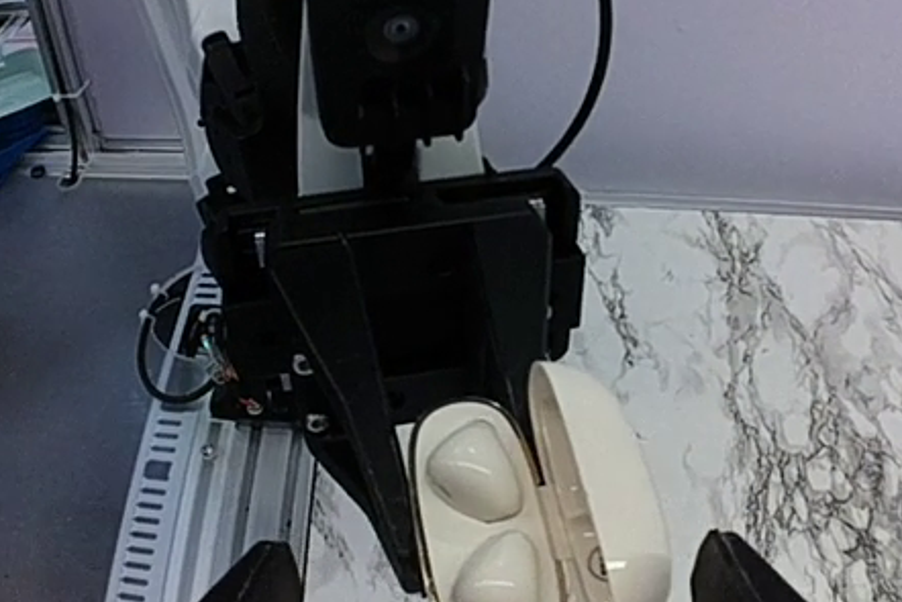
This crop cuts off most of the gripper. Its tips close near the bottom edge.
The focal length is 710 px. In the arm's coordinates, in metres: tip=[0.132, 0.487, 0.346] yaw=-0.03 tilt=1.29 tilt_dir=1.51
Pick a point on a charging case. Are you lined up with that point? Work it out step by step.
Charging case: at (517, 541)
Spot straight below the gripper: (493, 599)
Error right in the picture ≈ 0.005 m
Error up in the picture ≈ 0.011 m
Picture right, in the arm's axes = (cos(yaw), sin(yaw)) = (cos(-0.03), sin(-0.03)) = (1.000, -0.030)
Picture up, in the arm's axes = (-sin(yaw), cos(yaw)) = (0.030, 1.000)
Move = error right × picture right + error up × picture up = 0.005 × (1.000, -0.030) + 0.011 × (0.030, 1.000) = (0.005, 0.011) m
Goal = tip + move = (0.132, 0.487) + (0.005, 0.011) = (0.137, 0.498) m
Distance to move = √(0.005² + 0.011²) = 0.012 m
Lined up (within 0.02 m)? 0.012 < 0.02, so yes
